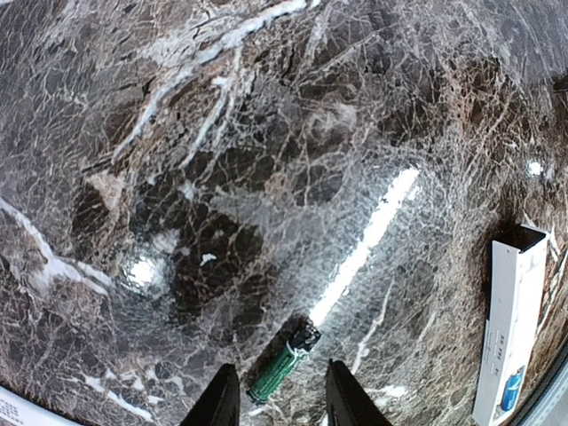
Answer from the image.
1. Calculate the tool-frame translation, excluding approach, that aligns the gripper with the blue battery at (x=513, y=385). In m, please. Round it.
0.15 metres right, 0.07 metres down
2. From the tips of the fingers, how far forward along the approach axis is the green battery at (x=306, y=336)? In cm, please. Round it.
2 centimetres
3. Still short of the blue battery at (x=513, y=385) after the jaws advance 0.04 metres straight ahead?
No
